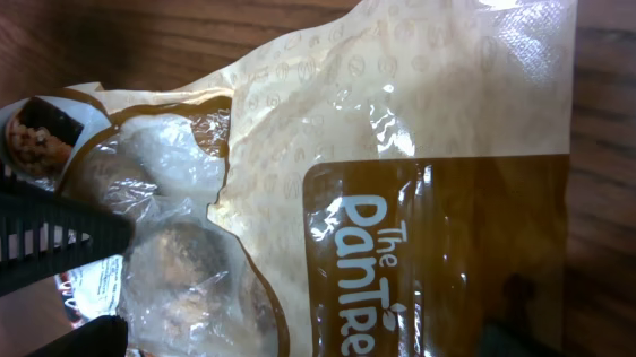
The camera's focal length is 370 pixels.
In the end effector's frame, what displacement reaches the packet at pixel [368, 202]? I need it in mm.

right: 17 / up: 30 / forward: 18

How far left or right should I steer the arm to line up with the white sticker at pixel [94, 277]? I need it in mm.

left: 96

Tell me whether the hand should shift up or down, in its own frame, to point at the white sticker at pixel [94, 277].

down

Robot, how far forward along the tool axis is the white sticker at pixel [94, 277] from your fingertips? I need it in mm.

64

